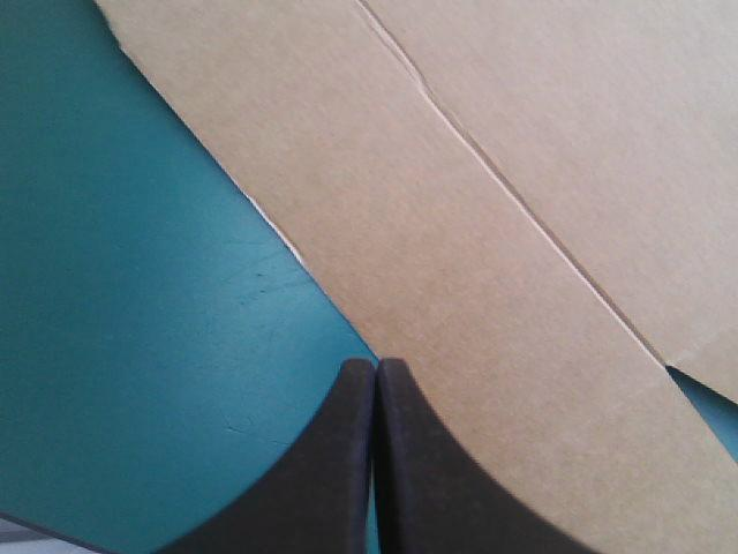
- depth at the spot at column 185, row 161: 0.269 m
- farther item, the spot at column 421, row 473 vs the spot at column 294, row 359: the spot at column 294, row 359
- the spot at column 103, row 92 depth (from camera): 0.272 m
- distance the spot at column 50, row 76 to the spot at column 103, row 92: 0.026 m
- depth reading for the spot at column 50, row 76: 0.271 m
